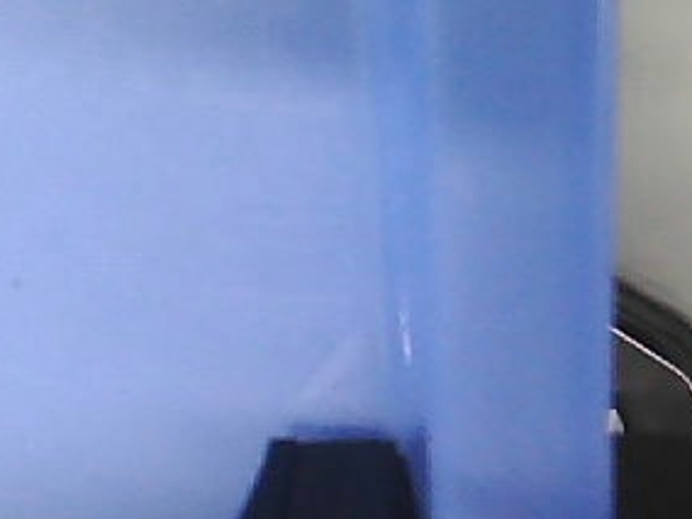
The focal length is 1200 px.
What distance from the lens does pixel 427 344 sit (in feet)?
0.34

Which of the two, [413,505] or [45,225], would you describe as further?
[45,225]

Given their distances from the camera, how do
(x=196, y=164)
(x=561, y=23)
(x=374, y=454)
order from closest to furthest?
(x=561, y=23) < (x=374, y=454) < (x=196, y=164)

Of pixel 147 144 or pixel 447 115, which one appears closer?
pixel 447 115

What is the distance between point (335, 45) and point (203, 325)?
3.5 centimetres

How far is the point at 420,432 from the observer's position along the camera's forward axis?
0.339 ft

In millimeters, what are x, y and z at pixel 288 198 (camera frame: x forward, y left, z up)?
(128, 6, 7)

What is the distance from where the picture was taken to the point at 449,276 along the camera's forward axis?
94 mm

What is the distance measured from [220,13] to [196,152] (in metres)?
0.01

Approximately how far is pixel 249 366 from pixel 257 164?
0.02 m

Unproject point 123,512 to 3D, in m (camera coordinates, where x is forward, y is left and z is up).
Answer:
(0.143, 0.025, -0.029)

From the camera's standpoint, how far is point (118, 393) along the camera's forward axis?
13.9cm

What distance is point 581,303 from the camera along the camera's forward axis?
0.09 m

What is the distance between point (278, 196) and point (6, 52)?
32 millimetres

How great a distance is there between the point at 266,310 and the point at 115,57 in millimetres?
31

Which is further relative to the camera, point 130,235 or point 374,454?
point 130,235

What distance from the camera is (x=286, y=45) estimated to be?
0.12 metres

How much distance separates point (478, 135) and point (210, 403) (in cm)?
5.9

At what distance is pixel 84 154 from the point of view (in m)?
0.13

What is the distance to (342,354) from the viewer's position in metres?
0.13

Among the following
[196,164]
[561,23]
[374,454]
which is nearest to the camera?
[561,23]

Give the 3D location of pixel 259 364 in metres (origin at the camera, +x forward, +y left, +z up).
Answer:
(0.133, 0.009, -0.011)

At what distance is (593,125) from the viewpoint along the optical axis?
0.09 meters
